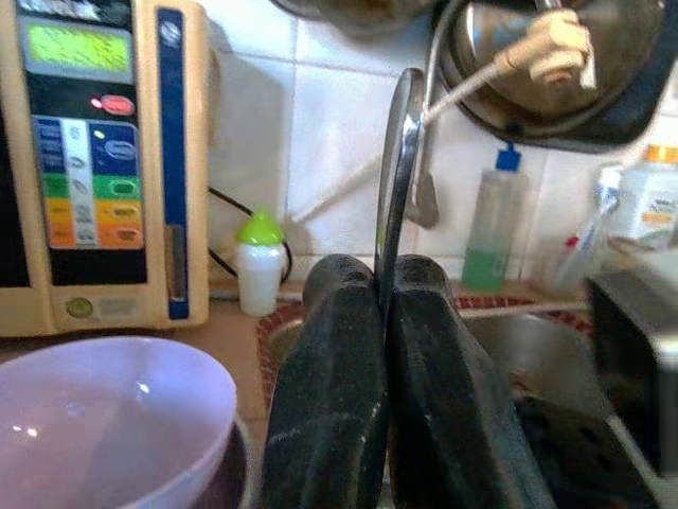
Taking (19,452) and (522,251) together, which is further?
(522,251)

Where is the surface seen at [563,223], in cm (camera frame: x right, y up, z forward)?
(35.3, 5.5, 67.6)

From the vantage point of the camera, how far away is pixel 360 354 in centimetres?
6.2

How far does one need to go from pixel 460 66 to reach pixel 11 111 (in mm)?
457

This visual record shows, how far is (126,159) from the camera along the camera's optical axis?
1.051 feet

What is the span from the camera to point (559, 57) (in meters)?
0.368

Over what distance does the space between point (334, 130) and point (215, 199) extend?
0.552 feet

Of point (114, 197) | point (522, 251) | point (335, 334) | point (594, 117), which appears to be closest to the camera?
point (335, 334)

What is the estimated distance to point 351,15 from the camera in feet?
1.437

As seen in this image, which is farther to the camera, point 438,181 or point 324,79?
point 438,181

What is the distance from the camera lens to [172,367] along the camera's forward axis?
0.897 ft

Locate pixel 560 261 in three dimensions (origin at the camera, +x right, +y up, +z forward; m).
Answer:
(0.310, -0.006, 0.601)

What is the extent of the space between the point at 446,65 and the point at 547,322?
35.8 cm

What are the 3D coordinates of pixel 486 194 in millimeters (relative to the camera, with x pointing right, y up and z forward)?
(193, 84, 569)

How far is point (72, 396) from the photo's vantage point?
0.788 feet

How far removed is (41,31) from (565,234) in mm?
701

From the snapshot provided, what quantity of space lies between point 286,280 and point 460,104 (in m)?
0.323

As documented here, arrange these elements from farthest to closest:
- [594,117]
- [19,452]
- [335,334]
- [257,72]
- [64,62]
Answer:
[594,117] > [257,72] > [64,62] > [19,452] > [335,334]

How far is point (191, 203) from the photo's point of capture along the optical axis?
35.0 cm

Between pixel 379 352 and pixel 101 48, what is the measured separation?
1.084 feet

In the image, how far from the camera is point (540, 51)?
1.217ft

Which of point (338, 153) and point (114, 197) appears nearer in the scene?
point (114, 197)

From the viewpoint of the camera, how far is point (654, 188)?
0.614 metres
